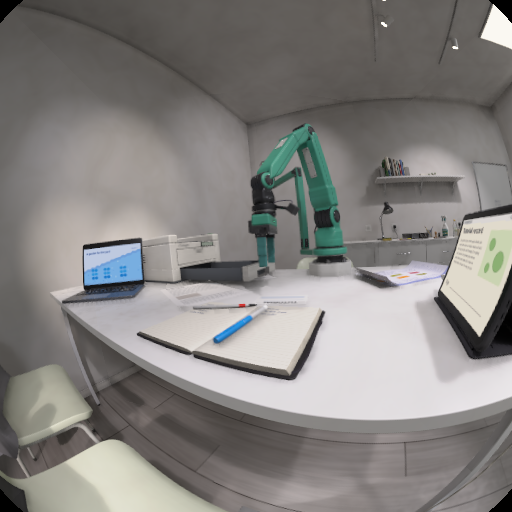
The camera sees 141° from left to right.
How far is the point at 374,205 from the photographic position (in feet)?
7.833

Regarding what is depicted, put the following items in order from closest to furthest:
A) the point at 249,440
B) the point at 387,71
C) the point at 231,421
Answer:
the point at 249,440
the point at 231,421
the point at 387,71

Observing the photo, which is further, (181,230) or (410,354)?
(181,230)

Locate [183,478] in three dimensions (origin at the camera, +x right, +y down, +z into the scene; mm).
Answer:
(-288, 883, 447)

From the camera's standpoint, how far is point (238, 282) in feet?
2.522

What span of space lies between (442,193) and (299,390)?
3.156m

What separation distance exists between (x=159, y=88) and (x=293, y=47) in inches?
56.26

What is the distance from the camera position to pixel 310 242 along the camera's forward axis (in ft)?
9.298

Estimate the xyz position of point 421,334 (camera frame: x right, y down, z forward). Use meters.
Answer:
(0.234, 0.111, 0.215)

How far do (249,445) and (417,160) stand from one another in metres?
3.358

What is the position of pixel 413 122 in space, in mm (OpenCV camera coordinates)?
(2233, -1892, 1922)

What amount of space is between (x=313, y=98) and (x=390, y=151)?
131.2 centimetres

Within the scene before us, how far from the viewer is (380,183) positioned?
2.311 metres

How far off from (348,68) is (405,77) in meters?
0.828

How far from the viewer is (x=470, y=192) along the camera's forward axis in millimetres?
1677

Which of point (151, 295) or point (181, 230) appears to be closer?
point (151, 295)

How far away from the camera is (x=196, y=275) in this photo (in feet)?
2.629

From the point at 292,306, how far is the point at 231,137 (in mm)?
2868

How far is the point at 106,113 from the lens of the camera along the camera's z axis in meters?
1.018

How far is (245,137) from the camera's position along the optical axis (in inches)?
118.58

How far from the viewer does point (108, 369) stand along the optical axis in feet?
3.406

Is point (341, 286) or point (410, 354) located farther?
point (341, 286)

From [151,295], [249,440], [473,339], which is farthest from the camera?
[249,440]
